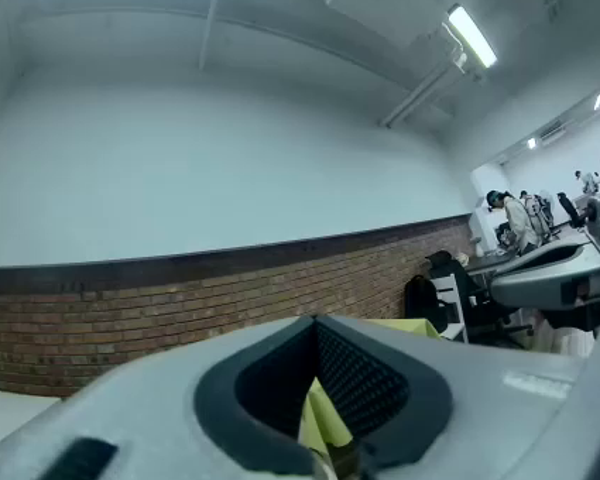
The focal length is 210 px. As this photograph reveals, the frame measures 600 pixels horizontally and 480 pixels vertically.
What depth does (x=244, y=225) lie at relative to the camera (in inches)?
50.61

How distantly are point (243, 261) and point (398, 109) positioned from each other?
99.38 inches

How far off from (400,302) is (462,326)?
0.580 meters

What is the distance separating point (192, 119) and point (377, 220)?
5.620 ft

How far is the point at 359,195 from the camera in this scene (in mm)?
1810

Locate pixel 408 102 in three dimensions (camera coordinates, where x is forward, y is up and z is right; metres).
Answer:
(2.080, 1.645, 1.326)

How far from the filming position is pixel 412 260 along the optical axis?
6.888 feet

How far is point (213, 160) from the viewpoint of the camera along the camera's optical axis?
1295mm

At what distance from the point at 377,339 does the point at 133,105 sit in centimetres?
186.0

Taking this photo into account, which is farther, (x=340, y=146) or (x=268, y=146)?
(x=340, y=146)

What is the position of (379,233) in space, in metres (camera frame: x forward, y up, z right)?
(1.976, 0.052, 0.760)

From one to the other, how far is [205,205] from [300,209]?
2.095 ft

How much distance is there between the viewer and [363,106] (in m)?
2.334

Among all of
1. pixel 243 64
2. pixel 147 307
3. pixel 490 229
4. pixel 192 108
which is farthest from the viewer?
pixel 490 229

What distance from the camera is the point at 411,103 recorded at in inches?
83.51

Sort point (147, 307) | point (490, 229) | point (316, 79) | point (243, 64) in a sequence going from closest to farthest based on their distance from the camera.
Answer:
point (147, 307) < point (243, 64) < point (316, 79) < point (490, 229)

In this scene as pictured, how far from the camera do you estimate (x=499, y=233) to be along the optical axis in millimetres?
2829

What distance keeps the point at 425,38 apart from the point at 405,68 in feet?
1.554

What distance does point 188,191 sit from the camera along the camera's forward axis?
46.32 inches

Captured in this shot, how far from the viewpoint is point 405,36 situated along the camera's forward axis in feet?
3.966

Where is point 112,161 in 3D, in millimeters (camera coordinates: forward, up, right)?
(990, 439, -1141)

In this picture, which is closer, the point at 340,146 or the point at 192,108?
the point at 192,108

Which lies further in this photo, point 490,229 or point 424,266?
point 490,229
